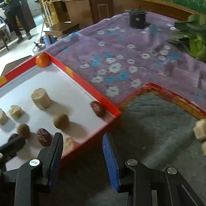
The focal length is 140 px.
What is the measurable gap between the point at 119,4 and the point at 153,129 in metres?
1.40

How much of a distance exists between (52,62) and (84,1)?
1290mm

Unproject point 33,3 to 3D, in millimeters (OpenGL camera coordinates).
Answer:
(-1997, 3116, -2908)

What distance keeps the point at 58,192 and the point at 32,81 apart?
0.23 m

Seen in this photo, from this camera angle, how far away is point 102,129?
15.4 cm

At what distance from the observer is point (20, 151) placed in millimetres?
163

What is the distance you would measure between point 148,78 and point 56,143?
0.683ft

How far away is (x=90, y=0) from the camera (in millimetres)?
1111

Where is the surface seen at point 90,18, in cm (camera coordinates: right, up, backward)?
(-10.7, 94.1, -129.5)

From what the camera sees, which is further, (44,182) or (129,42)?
(129,42)

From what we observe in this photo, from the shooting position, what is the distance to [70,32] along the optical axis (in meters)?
1.23

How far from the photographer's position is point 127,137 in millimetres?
178

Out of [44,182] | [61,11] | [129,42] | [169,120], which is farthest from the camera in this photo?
[61,11]

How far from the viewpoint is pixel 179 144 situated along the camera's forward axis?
16.0cm

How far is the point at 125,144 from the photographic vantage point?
0.17 meters

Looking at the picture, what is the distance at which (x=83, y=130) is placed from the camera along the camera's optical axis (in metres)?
0.18

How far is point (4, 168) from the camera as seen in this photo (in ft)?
0.30

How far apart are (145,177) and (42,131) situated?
0.491 ft

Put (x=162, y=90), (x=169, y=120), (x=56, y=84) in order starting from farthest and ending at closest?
(x=56, y=84) → (x=162, y=90) → (x=169, y=120)

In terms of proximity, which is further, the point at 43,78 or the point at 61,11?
the point at 61,11

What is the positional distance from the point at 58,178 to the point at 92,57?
264 mm

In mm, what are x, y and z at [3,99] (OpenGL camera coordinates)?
(-215, 8, -236)

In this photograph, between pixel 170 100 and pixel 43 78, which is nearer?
pixel 170 100
